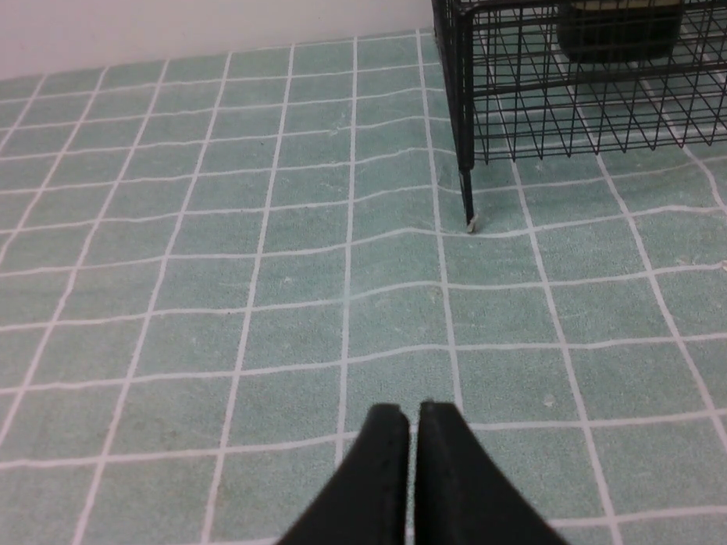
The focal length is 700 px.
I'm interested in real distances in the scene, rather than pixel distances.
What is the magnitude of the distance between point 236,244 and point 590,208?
20.2 cm

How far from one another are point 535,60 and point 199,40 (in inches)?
11.02

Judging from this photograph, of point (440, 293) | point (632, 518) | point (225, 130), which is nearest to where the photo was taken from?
point (632, 518)

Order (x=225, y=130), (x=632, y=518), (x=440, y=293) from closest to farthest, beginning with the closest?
(x=632, y=518) < (x=440, y=293) < (x=225, y=130)

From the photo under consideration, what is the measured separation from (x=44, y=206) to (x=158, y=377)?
187 millimetres

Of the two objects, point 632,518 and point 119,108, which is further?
point 119,108

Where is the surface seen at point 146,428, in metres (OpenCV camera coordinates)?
(-0.094, 0.068, 0.313)

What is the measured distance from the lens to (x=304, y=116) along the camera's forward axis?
1.674ft

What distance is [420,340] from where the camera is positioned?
33.2 cm

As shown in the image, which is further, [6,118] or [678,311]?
[6,118]

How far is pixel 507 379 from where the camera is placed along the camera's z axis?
0.31m

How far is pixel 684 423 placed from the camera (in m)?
0.28

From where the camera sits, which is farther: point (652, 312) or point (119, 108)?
point (119, 108)

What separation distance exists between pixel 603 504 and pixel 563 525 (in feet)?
0.06

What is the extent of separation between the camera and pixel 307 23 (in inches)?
23.63

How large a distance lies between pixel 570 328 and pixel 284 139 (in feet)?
0.82

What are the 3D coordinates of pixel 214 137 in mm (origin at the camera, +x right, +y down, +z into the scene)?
(-104, -95, 502)

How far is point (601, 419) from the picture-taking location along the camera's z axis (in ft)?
0.94

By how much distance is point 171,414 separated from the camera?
317 mm

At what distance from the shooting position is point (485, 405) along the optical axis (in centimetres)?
29.9

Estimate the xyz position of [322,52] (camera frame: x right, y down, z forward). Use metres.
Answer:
(-0.033, -0.180, 0.584)

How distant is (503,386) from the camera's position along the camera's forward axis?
0.31 meters

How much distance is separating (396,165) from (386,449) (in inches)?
14.34
